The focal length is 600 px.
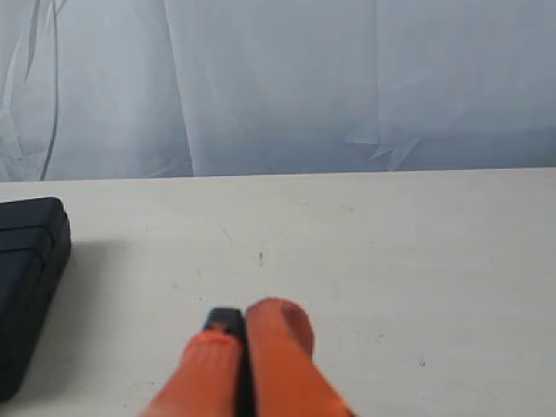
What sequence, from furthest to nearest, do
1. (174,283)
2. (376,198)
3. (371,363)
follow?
1. (376,198)
2. (174,283)
3. (371,363)

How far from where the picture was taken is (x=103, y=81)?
2.423 feet

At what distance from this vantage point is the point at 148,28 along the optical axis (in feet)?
2.323

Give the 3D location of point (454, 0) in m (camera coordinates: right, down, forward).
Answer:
(0.195, -0.230, 0.675)

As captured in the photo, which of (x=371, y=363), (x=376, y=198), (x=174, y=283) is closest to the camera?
(x=371, y=363)

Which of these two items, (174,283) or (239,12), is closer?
(174,283)

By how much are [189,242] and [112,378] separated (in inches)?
7.29

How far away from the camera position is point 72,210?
2.177ft

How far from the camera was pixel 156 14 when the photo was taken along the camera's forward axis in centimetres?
70.0

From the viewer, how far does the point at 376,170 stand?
2.515 ft

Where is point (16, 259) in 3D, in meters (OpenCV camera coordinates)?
(-0.204, 0.040, 0.466)

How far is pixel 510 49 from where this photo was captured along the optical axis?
0.692 m

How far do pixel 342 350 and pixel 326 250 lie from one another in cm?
13.6

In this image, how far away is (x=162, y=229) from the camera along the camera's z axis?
2.002 feet

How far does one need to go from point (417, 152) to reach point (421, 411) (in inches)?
16.83

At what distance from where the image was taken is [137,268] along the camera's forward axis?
54.6 cm

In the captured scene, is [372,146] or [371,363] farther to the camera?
[372,146]

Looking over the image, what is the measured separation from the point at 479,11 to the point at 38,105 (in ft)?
1.774

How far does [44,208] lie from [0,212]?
0.132 ft

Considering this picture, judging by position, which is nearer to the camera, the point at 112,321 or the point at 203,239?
the point at 112,321

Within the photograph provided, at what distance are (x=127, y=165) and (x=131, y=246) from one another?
0.752ft

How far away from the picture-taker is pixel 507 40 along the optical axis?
689 millimetres

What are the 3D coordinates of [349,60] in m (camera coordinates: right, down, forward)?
(0.084, -0.175, 0.711)
